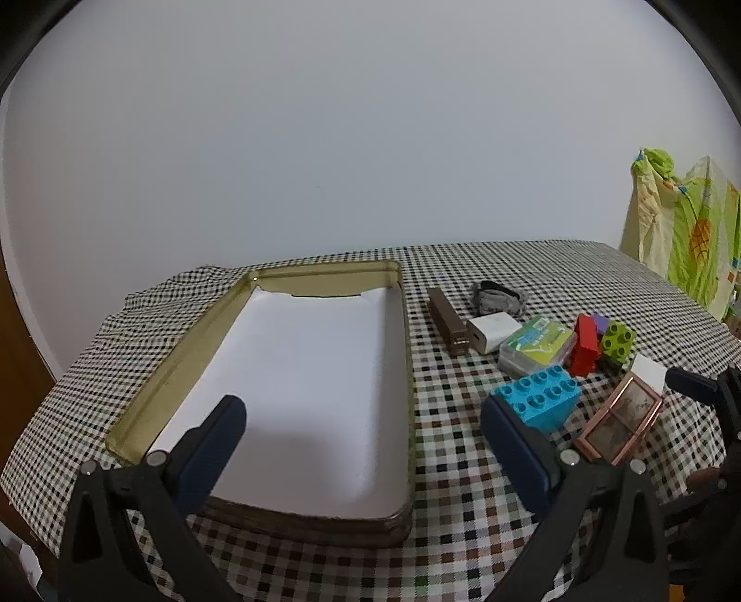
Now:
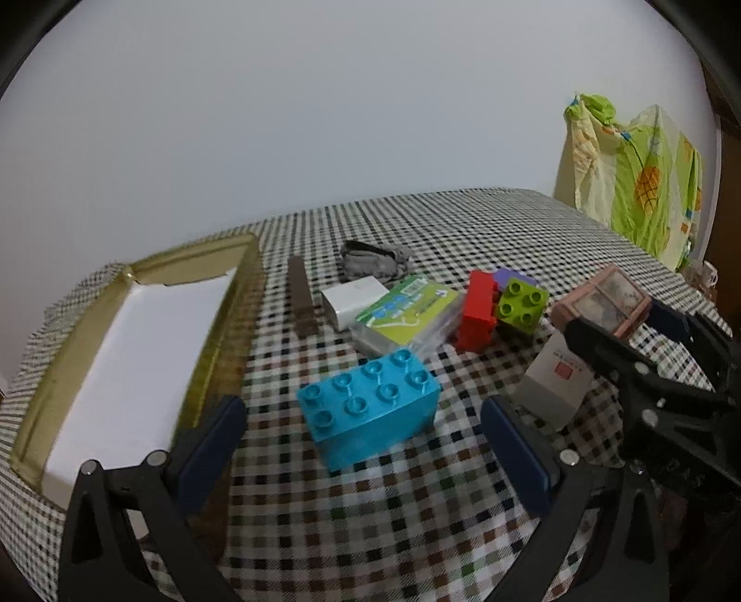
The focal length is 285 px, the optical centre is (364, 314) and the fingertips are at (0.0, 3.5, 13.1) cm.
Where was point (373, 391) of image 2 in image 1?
[543, 392]
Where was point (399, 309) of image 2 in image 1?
[536, 339]
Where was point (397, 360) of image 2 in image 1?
[553, 372]
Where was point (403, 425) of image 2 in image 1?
[555, 419]
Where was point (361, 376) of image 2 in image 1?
[535, 381]
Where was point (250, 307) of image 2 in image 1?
[407, 327]
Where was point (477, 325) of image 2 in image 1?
[586, 355]
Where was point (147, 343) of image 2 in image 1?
[287, 347]
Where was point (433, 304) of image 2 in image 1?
[557, 337]
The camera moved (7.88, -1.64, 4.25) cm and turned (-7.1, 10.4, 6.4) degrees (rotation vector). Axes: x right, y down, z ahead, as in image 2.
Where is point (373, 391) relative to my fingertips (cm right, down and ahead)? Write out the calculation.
In image 1: (543, 392)
Lens distortion: too large to triangulate
Depth by eye ≈ 11.8 cm
Right of the camera = (x − centre x) × depth ÷ focal length = (373 − 364) × 11.8 ÷ 285 = 0.4 cm
Down from the camera = (y − centre y) × depth ÷ focal length = (391 − 314) × 11.8 ÷ 285 = 3.2 cm
From the fingertips = (right, down, depth) − fingertips = (0.4, 3.2, 11.8) − (0.0, 3.5, 13.1) = (0.4, -0.3, -1.3) cm
Between the fingers? yes
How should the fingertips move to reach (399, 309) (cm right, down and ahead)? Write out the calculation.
In image 1: (536, 339)
Lens distortion: too large to triangulate
Depth by eye ≈ 17.9 cm
Right of the camera = (x − centre x) × depth ÷ focal length = (399 − 364) × 17.9 ÷ 285 = 2.2 cm
Down from the camera = (y − centre y) × depth ÷ focal length = (309 − 314) × 17.9 ÷ 285 = -0.3 cm
From the fingertips = (right, down, depth) − fingertips = (2.2, -0.3, 17.9) − (0.0, 3.5, 13.1) = (2.2, -3.8, 4.8) cm
Between the fingers? no
